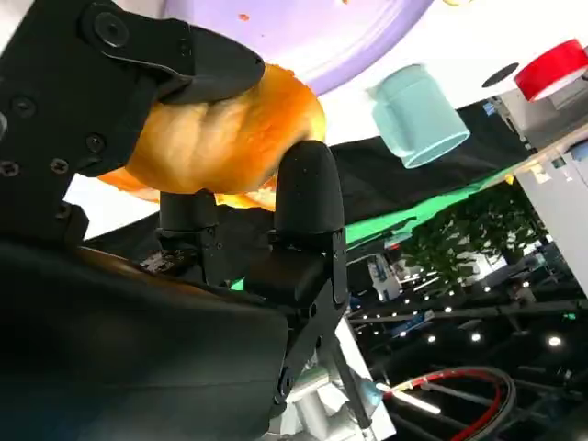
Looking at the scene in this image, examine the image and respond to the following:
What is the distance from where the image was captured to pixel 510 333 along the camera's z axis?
4.20 meters

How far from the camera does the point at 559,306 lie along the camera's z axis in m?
3.88

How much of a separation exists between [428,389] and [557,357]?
150.6 cm

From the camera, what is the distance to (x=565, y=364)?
3.67 metres

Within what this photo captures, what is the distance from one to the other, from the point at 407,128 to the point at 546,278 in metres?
4.57

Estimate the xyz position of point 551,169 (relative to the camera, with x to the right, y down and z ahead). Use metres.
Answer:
(1.724, -0.366, 2.387)

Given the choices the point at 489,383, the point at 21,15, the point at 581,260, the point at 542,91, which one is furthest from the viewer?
the point at 489,383

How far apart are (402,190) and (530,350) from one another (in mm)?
4216

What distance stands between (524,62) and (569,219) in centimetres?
240.3

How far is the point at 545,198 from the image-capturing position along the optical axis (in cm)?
253.7

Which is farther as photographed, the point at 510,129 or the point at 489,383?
the point at 489,383

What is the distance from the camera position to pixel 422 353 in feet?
15.71

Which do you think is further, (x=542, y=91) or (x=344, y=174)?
(x=344, y=174)

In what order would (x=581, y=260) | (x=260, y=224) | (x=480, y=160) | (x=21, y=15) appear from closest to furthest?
(x=21, y=15) < (x=260, y=224) < (x=480, y=160) < (x=581, y=260)

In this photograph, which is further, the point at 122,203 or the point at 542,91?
the point at 542,91

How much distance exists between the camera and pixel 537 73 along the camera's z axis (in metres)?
0.57

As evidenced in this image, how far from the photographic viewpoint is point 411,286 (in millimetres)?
4994

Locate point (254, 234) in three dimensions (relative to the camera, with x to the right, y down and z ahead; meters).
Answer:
(-0.084, 0.023, 0.779)

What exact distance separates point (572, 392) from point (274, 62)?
429.7cm

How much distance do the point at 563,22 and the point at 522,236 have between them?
3932 mm

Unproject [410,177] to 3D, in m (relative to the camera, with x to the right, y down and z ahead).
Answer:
(0.287, -0.115, 0.893)

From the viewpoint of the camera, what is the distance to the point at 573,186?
2286mm

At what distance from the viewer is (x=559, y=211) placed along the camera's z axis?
8.100 feet
